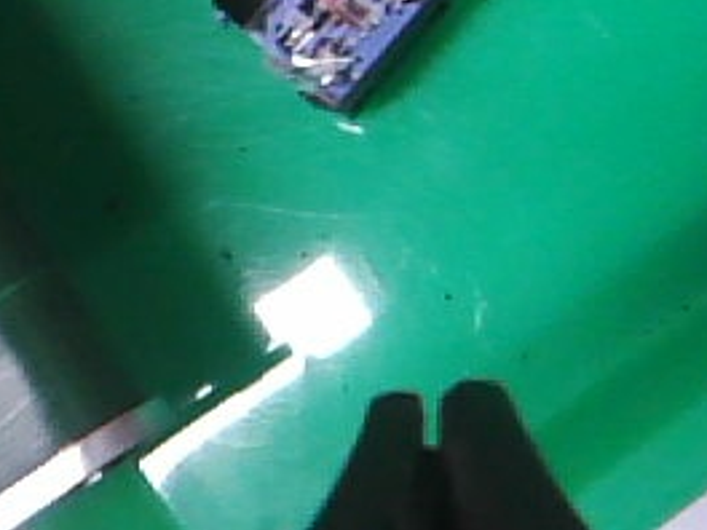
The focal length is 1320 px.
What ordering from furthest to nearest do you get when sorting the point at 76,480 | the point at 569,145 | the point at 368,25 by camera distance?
the point at 569,145
the point at 368,25
the point at 76,480

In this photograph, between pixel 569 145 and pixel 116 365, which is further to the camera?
pixel 569 145

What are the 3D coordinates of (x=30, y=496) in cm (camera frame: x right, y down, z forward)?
(-4.9, 3.5, 21.3)

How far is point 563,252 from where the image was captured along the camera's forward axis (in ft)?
0.879

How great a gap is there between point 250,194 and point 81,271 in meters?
0.038

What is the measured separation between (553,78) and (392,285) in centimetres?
5.4

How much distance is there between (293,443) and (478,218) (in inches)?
2.33

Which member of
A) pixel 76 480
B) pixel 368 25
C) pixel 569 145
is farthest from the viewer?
pixel 569 145

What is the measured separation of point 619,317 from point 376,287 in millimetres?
50

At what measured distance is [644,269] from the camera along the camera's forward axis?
265 millimetres

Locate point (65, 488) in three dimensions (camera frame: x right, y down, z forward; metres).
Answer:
(-0.044, 0.034, 0.212)

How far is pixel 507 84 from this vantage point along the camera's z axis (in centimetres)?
27.1

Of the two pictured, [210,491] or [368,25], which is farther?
[210,491]

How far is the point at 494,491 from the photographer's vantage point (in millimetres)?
94

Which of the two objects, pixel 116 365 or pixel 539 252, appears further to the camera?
pixel 539 252

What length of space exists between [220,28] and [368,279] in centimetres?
6.2

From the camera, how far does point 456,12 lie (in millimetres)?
274

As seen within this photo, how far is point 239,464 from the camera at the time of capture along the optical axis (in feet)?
0.905

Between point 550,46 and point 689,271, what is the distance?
0.178ft

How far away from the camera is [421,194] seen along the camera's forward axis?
0.273 metres

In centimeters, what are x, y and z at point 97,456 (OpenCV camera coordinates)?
(-4.0, 2.9, 21.3)

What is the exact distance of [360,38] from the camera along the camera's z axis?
0.809 ft

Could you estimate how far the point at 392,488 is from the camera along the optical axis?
95 mm
